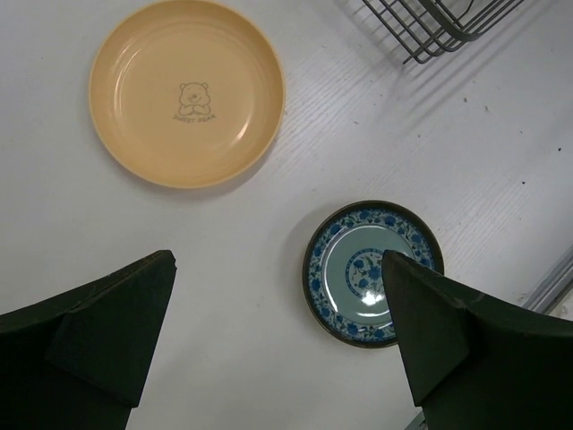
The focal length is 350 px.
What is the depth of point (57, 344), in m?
0.08
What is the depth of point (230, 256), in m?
0.38
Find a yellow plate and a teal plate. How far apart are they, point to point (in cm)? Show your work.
Yellow plate: pixel (188, 82), depth ≈ 37.7 cm
Teal plate: pixel (343, 284), depth ≈ 36.6 cm
Offset across the image ≈ 27.2 cm
Depth offset = 37.7 - 36.6 = 1.1 cm
Straight-line distance = √(offset across the image² + depth offset²) = √(27.2² + 1.1²) = 27.2 cm
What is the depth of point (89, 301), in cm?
9.1
